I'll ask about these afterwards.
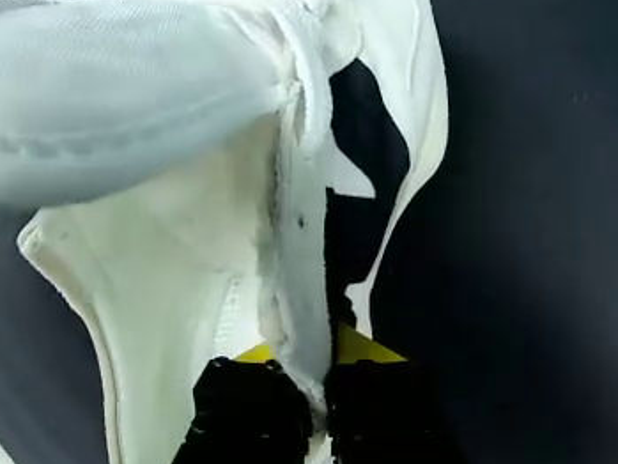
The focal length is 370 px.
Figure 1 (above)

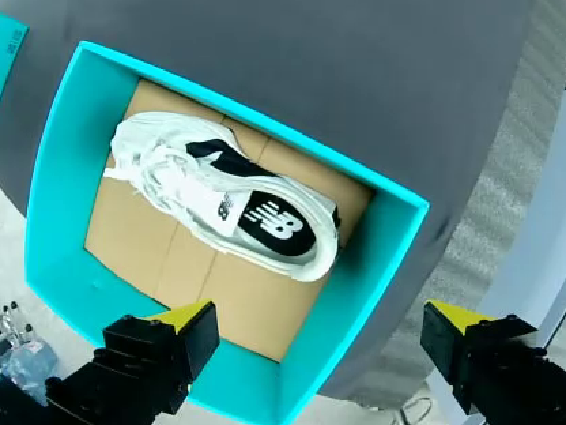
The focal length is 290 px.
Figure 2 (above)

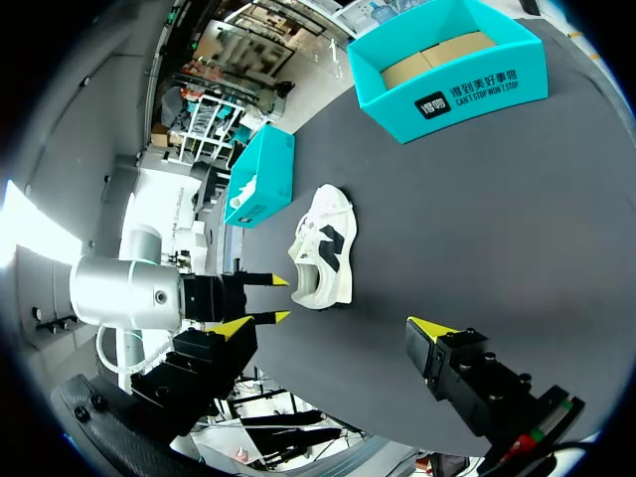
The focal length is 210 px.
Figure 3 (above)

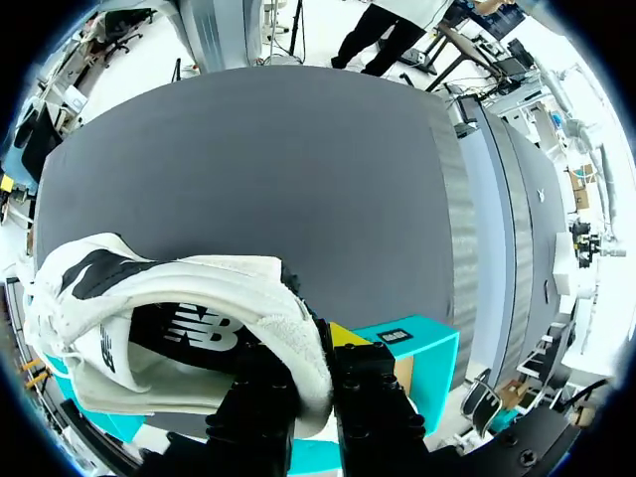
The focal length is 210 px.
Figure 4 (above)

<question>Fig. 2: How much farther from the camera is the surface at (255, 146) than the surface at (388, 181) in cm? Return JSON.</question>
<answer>{"answer_cm": 13.4}</answer>
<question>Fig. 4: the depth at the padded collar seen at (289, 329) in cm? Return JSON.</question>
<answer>{"answer_cm": 7.4}</answer>
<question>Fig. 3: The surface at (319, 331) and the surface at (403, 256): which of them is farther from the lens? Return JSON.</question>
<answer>{"answer": "surface at (319, 331)"}</answer>
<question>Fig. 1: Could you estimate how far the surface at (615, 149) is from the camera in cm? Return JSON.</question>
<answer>{"answer_cm": 18.3}</answer>
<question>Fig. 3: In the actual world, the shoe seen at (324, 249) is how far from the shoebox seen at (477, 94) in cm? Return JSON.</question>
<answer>{"answer_cm": 42.5}</answer>
